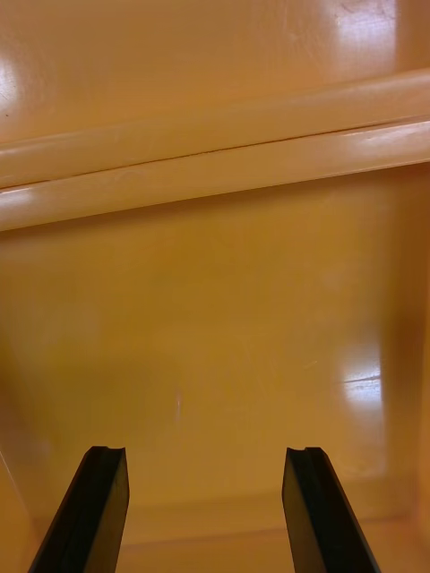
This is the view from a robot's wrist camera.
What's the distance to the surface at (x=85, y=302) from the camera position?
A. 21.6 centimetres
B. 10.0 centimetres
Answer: A
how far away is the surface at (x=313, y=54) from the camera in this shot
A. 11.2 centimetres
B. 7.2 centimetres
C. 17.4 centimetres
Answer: C
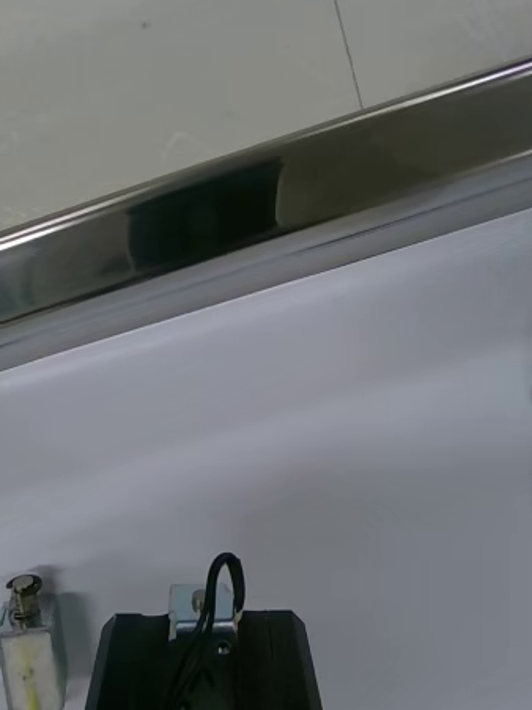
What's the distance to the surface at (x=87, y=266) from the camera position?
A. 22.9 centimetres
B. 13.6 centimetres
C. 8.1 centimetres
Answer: C
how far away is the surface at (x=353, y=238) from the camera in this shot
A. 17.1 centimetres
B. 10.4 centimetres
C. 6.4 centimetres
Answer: B
